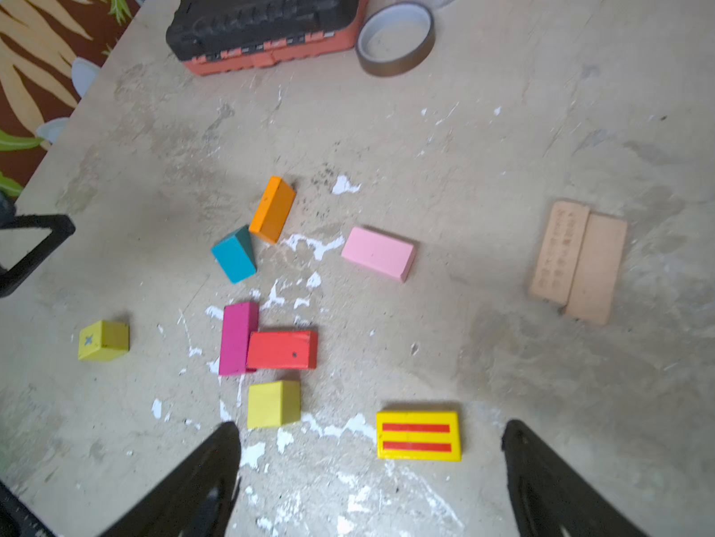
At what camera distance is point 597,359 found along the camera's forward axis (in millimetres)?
201

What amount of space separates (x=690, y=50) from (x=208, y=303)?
19.42 inches

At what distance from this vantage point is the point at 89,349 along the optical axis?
1.024 feet

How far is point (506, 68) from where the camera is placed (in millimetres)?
298

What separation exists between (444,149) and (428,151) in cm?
1.5

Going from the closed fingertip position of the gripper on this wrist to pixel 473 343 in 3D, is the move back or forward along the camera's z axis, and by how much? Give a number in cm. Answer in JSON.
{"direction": "forward", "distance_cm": 13.5}

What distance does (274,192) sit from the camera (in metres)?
0.30

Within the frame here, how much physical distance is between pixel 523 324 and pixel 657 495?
0.11 metres

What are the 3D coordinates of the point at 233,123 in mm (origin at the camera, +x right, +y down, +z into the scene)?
(-161, -178, 400)

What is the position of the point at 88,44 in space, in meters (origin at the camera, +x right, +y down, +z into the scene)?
(-0.504, -0.395, 0.586)

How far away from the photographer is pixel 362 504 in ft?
0.72

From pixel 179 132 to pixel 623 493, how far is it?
0.57 m

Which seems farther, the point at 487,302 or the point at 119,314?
the point at 119,314

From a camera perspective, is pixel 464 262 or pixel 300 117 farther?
pixel 300 117

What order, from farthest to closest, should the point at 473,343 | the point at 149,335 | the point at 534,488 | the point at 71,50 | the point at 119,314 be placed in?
the point at 71,50, the point at 119,314, the point at 149,335, the point at 473,343, the point at 534,488

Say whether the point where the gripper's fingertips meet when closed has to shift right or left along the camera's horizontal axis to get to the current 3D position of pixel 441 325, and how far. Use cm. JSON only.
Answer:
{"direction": "right", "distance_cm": 6.5}

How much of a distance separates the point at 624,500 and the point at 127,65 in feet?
2.67

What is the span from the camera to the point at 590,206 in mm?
232

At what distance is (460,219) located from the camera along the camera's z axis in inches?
10.33

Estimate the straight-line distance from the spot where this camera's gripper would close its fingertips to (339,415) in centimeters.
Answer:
16.2

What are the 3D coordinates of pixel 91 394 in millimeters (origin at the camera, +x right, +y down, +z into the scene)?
(-282, 125, 333)

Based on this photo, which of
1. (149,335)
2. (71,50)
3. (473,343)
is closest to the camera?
(473,343)

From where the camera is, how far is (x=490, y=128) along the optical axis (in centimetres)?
28.1

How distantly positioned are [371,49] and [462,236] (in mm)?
256

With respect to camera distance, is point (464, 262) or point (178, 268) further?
point (178, 268)

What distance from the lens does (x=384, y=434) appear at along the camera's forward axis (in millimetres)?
216

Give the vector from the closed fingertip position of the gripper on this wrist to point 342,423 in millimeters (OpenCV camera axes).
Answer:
(-14, 65, 147)
